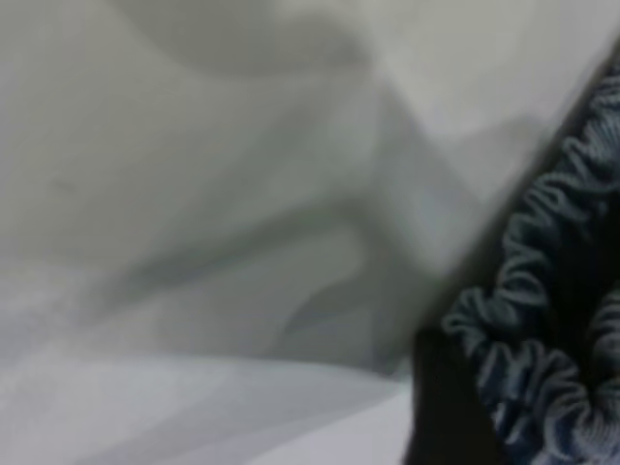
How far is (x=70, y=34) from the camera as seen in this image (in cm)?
7.9

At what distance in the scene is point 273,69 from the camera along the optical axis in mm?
96

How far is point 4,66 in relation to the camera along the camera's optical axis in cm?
7.7

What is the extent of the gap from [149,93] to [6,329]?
45mm

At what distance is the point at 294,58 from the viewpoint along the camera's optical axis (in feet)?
0.318

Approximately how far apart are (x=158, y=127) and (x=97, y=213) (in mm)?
17

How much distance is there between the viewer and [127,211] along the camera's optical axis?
9.6 centimetres

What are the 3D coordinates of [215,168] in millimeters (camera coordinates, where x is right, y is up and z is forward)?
(-17, 12, 100)

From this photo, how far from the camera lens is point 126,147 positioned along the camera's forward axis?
9.0 centimetres

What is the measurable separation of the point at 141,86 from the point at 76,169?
0.016 m

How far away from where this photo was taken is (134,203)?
9.6 cm

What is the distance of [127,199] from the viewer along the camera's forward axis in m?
0.095

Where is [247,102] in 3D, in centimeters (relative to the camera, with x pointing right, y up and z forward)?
(-1.1, 2.2, 9.7)

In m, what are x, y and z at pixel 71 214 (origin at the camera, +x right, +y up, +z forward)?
(-0.038, 0.004, 0.092)

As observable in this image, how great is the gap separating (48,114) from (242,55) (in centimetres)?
2.9

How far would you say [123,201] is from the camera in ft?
0.311
